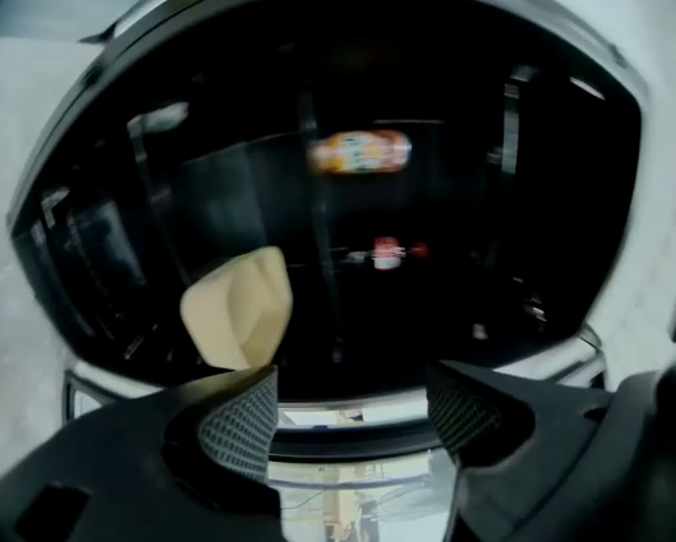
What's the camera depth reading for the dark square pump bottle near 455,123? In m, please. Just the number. not in the image
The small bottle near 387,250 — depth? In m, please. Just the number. 0.334
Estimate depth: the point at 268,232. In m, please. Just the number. 0.410
